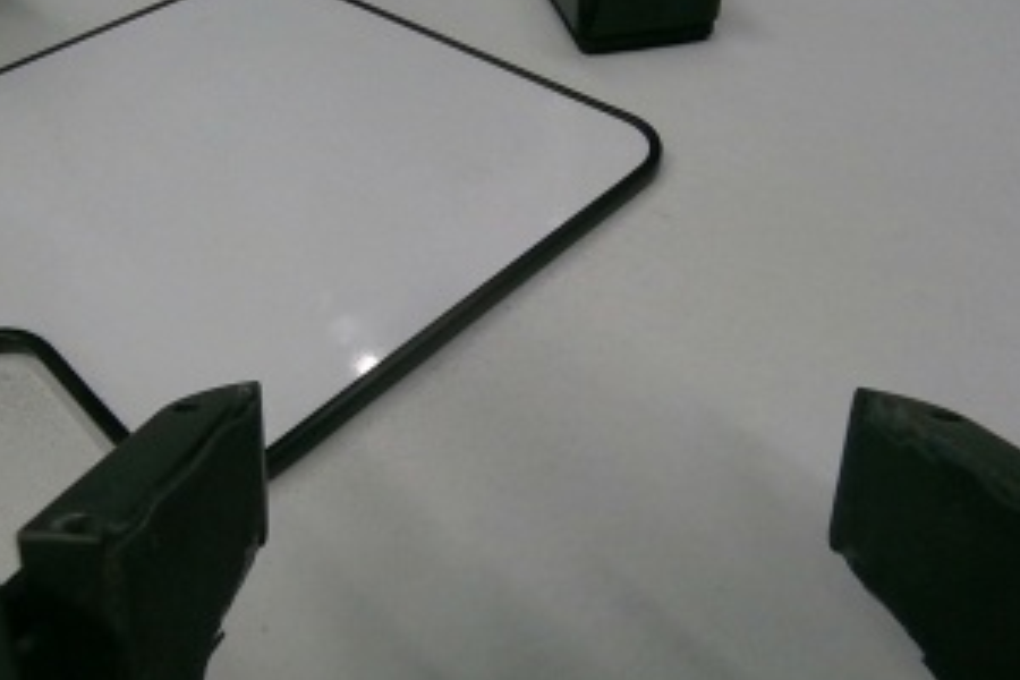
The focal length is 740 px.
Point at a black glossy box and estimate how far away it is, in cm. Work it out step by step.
Pixel: (634, 1)
Endpoints: (559, 6), (719, 6)
Apparent span = 719 - 559 = 160 px
True span ≈ 5.3 cm
Depth = focal length * true span / apparent span = 740 * 5.3 / 160 = 24.5 cm
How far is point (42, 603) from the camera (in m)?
0.062
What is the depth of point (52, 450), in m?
0.155
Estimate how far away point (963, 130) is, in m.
0.211
